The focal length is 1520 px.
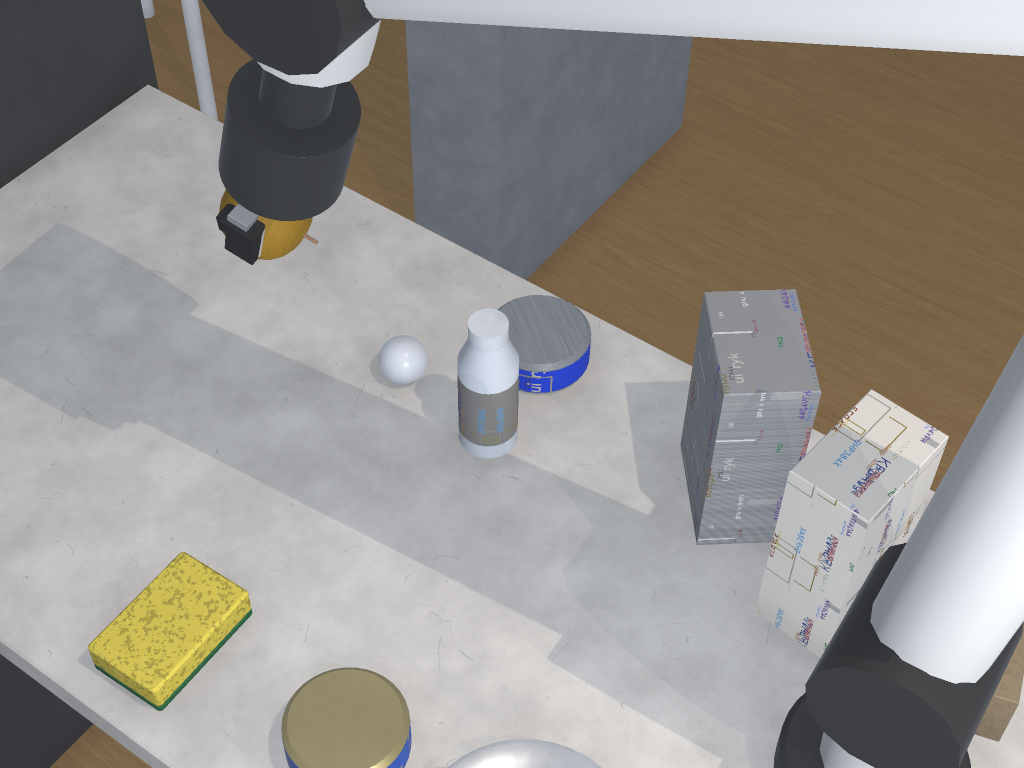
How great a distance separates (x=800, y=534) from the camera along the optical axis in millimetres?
1011

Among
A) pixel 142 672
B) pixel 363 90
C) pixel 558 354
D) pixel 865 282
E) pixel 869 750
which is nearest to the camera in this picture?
pixel 869 750

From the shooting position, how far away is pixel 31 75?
4.467 ft

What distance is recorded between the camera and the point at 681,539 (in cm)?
114.7

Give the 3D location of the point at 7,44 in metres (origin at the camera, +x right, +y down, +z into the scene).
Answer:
(-0.438, -0.294, 1.321)

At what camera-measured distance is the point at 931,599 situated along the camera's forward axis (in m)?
0.803

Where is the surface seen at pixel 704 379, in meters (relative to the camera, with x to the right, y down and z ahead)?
(0.137, -0.003, 1.085)

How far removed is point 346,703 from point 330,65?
17.19 inches

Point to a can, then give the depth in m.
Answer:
(548, 342), 1.230 m

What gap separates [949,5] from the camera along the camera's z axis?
56.4 centimetres

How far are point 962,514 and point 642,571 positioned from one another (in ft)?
1.320

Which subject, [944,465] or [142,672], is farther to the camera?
[944,465]

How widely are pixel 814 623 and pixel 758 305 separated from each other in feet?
0.738

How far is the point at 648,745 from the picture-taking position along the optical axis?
1035 millimetres

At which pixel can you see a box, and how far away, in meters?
(846, 515), 0.965 meters

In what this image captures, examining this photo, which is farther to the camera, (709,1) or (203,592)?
(203,592)

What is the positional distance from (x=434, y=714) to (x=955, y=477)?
0.439 m

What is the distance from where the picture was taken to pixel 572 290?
249.9 centimetres

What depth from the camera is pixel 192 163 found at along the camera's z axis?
4.659ft
